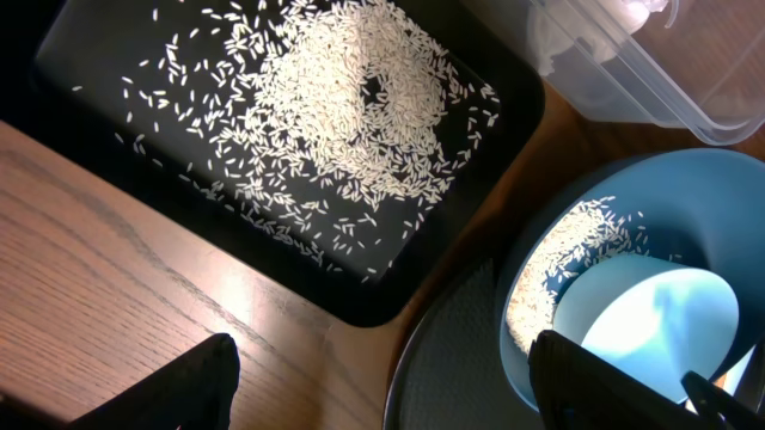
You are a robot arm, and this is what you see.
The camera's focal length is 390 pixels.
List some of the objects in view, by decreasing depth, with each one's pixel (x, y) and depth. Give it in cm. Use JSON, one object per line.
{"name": "dark gray round mat", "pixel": [448, 374], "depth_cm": 30.0}
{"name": "clear plastic container", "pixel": [698, 66], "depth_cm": 27.9}
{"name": "light blue cup", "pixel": [658, 321], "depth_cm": 27.8}
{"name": "blue bowl", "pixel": [705, 207], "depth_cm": 27.0}
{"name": "black tray", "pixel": [80, 63], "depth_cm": 23.1}

